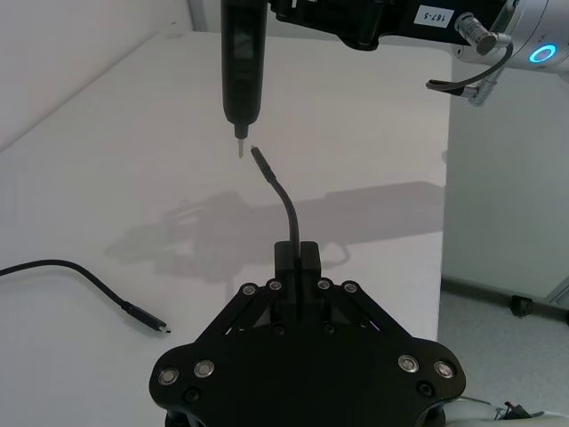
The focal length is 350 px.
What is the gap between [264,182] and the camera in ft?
1.176

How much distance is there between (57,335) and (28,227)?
0.131 m

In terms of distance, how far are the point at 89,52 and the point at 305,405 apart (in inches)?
24.09

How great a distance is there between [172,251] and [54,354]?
11.1 cm

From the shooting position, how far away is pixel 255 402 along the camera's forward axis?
0.088 m

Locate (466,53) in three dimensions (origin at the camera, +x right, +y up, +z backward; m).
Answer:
(0.108, 0.096, -0.206)

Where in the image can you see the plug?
(260,157)

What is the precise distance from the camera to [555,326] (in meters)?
0.933

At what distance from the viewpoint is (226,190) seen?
35.3 cm

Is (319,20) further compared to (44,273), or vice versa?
(44,273)

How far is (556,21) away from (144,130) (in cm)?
40.7

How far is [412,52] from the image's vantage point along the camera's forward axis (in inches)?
22.15

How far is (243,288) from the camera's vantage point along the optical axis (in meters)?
0.144

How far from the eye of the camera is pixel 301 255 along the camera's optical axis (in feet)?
0.528

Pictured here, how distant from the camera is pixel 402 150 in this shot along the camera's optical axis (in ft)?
1.266

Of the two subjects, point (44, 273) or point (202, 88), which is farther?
point (202, 88)

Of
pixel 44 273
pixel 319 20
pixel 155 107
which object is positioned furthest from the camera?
pixel 155 107

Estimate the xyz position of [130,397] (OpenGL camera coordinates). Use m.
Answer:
(-0.100, -0.118, -0.225)
